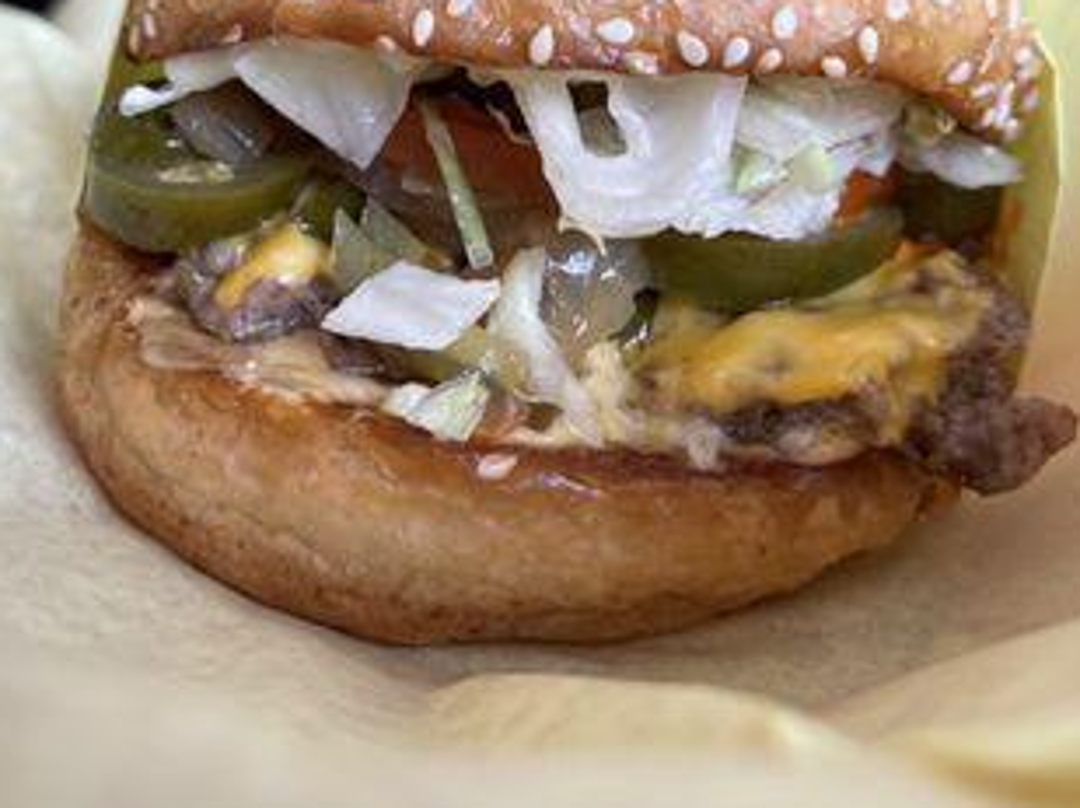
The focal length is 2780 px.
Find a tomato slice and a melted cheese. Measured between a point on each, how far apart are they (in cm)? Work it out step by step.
Tomato slice: at (473, 152), depth ≈ 33.1 cm
Melted cheese: at (823, 344), depth ≈ 32.2 cm
Gap in the image plane ≈ 4.6 cm
Depth gap = 33.1 − 32.2 = 0.9 cm
Distance = √(gap in the image plane² + depth gap²) = √(4.6² + 0.9²) = 4.7 cm
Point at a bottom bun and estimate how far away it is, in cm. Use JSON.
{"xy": [438, 508], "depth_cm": 31.3}
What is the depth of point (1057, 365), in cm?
37.2
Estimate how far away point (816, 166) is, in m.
0.32
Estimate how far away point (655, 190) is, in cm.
31.5
